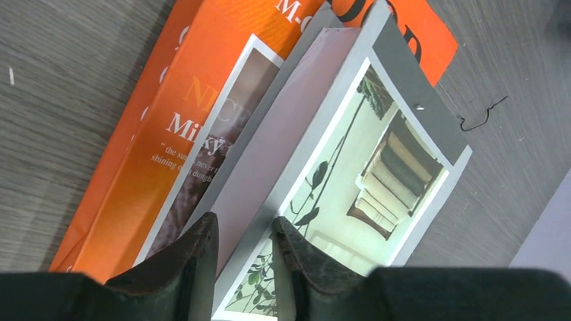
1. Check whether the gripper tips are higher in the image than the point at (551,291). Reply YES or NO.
YES.
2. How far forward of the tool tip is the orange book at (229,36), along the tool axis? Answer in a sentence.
Along the tool axis, the orange book at (229,36) sits beyond the tool tip by 6.2 cm.
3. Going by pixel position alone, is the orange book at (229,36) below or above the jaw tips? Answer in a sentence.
The orange book at (229,36) appears above the jaw tips in the photo.
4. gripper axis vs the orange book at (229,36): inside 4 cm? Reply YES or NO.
NO
